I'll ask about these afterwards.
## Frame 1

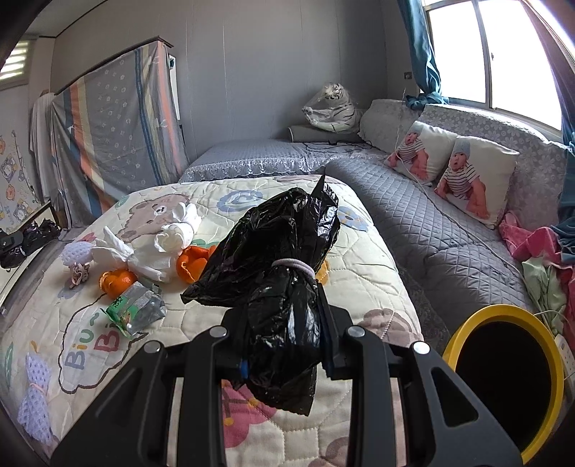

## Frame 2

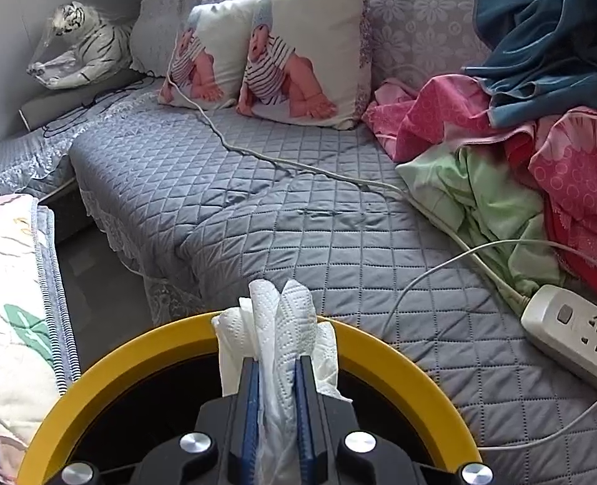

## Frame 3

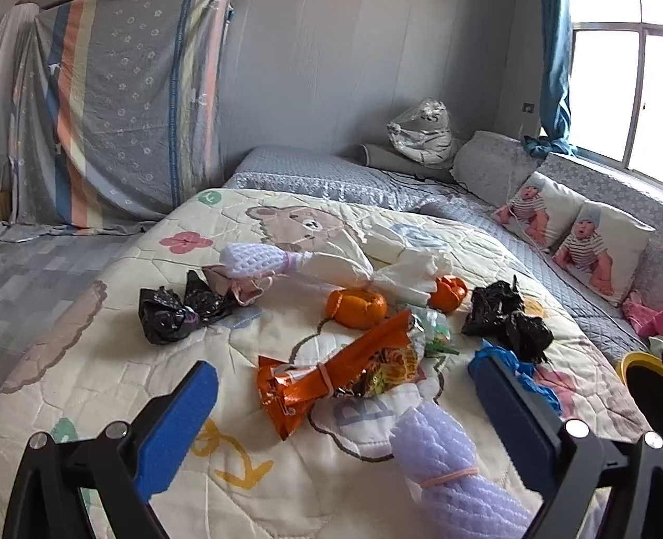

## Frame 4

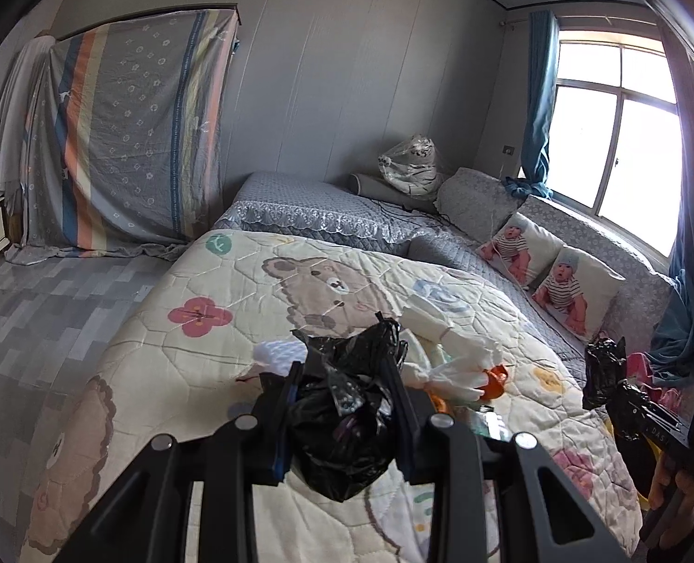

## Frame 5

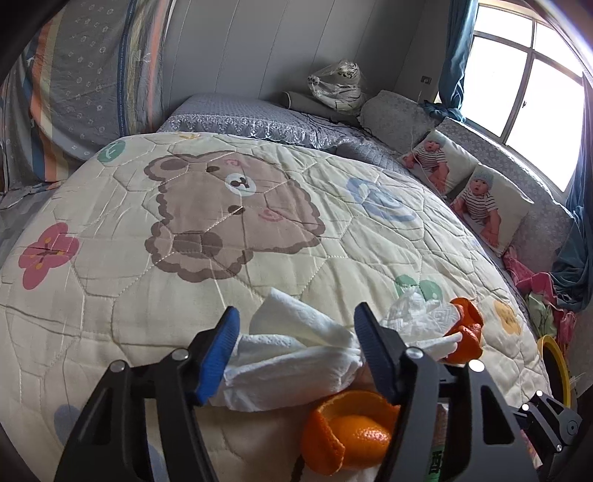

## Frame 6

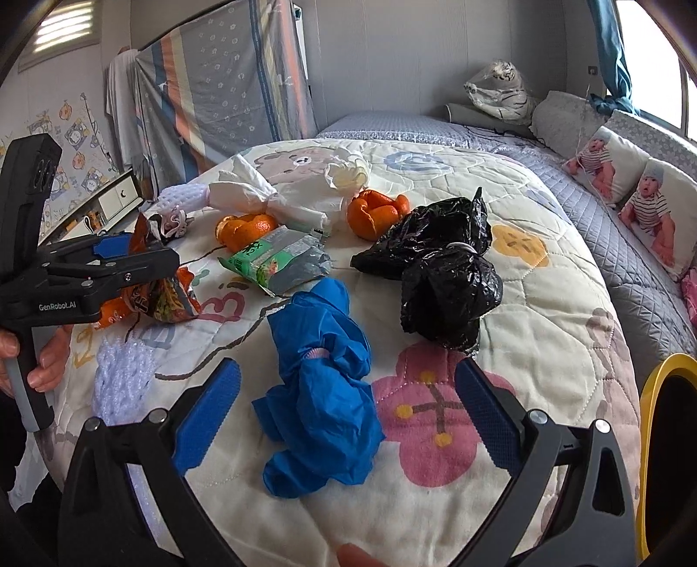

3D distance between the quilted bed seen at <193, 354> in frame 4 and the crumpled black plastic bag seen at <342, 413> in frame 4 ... 0.261 m
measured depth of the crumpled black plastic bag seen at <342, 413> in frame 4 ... 0.082 m
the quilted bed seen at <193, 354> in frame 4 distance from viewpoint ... 0.277 m
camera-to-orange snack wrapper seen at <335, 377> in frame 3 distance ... 0.234 m
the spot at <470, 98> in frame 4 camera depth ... 2.106 m
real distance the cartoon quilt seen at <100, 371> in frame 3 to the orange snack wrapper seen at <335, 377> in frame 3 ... 0.212 m
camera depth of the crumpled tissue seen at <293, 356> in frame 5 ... 0.097 m
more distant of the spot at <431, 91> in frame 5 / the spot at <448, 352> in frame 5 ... the spot at <431, 91> in frame 5
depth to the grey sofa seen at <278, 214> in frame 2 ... 0.513 m
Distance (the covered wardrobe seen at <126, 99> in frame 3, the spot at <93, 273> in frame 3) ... 1.051 m
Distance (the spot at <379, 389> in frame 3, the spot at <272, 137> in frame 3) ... 2.319 m
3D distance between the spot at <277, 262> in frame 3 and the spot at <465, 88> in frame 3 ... 2.677 m
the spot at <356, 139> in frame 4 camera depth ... 2.130 m
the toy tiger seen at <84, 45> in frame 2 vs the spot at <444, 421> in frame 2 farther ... the toy tiger seen at <84, 45> in frame 2
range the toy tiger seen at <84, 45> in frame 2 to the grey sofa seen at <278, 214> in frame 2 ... 1.922 m
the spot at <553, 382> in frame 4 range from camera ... 0.359 m
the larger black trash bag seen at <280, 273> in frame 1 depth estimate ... 0.112 m
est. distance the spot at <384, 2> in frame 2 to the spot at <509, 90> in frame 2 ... 0.466 m
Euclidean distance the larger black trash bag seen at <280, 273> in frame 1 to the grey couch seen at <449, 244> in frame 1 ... 0.629 m
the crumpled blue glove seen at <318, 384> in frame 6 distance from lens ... 0.108 m
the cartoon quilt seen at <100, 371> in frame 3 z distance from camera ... 0.223 m
